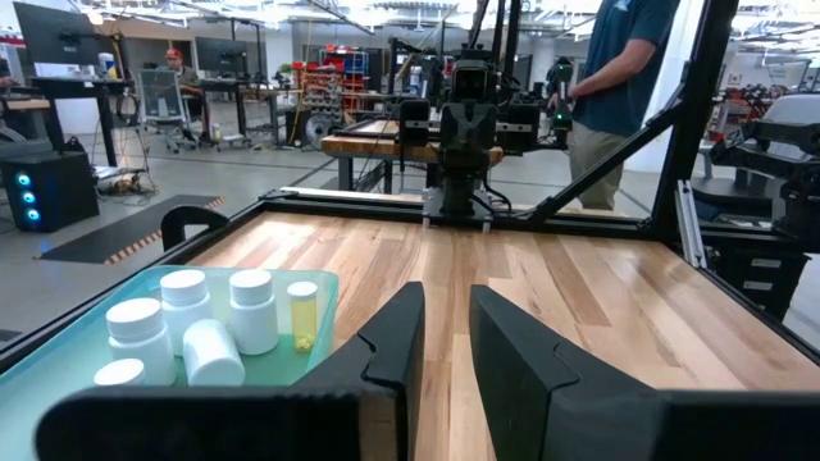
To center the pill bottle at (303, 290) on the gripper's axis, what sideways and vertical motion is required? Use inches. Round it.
left: 4 inches and down: 5 inches

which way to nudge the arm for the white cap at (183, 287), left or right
left

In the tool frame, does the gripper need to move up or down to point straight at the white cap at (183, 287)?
down

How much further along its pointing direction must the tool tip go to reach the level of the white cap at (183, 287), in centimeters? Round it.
22 centimeters

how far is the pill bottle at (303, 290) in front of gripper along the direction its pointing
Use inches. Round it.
10 inches

